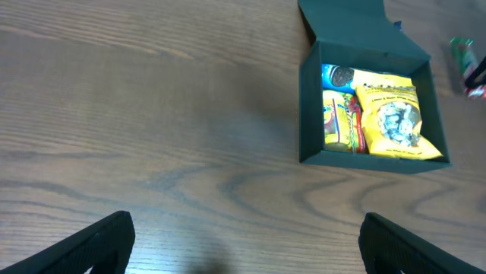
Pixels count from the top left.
Prompt: From the viewpoint of someone looking back toward the camera, is the yellow packet located at [392, 119] on their right or left?
Response: Left.

Prompt: Pushing it toward the image centre, which direction does the matte black square cardboard box located at [360, 42] go: right or left?
Response: Left.

Prompt: Which side should I shove the yellow packet located at [392, 119] from, right or left, so it slides out of the frame across the closer side edge?
Response: Left.

